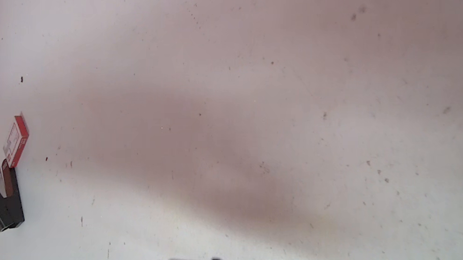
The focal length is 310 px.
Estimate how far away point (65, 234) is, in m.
0.393
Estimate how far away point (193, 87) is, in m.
0.260
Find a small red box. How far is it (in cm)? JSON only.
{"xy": [17, 137], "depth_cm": 47.0}
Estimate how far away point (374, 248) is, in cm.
17.4
